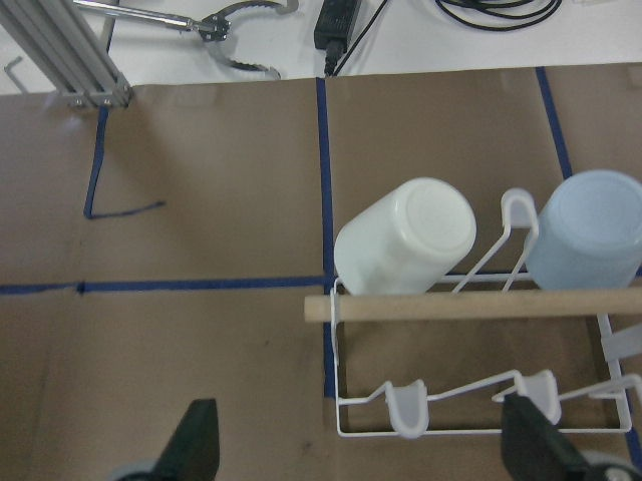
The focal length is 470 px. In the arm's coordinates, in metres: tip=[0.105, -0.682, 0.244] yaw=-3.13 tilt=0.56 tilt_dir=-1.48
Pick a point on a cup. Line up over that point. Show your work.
Cup: pixel (399, 246)
Where the gripper would land: (358, 441)
Gap right in the image ≈ 0.029 m
Gap up in the image ≈ 0.097 m
Image right, in the arm's axes = (cos(yaw), sin(yaw)) = (cos(-3.13), sin(-3.13)) = (-1.000, -0.012)
Image up, in the arm's axes = (-sin(yaw), cos(yaw)) = (0.012, -1.000)
Move = gap right × image right + gap up × image up = 0.029 × (-1.000, -0.012) + 0.097 × (0.012, -1.000) = (-0.028, -0.097) m
Target = tip + move = (0.105, -0.682) + (-0.028, -0.097) = (0.077, -0.779) m
Length of the move = √((-0.028)² + (-0.097)²) = 0.101 m
Already lined up (within 0.02 m)? 0.101 ≥ 0.02, so no
